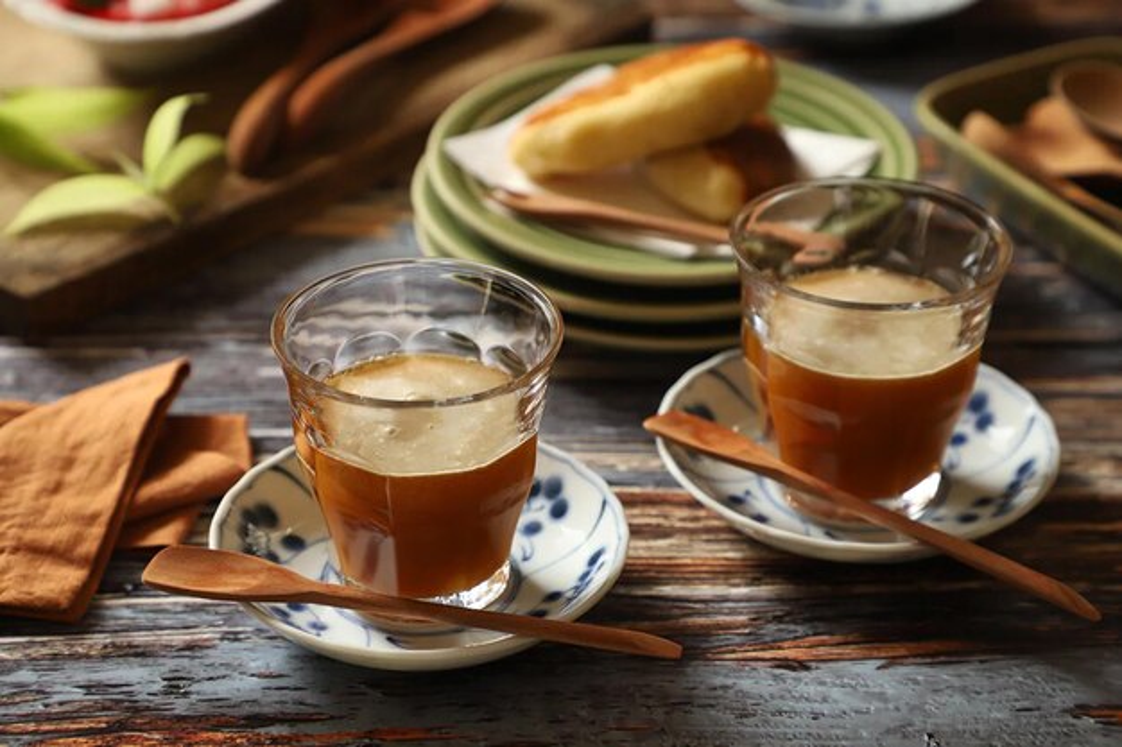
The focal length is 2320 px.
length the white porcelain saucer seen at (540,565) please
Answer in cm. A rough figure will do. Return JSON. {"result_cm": 11}
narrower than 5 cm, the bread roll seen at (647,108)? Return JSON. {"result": true}
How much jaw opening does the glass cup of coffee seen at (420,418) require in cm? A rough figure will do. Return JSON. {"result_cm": 8}
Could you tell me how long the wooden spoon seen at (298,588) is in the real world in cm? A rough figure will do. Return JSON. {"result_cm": 13}
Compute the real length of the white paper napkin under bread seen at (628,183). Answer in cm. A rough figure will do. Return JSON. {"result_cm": 14}
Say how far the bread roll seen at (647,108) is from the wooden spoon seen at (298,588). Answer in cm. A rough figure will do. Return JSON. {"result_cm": 23}
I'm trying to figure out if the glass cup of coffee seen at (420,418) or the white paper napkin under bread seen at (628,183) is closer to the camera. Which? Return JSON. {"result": "glass cup of coffee"}
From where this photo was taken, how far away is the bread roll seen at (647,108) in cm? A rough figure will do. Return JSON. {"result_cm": 73}
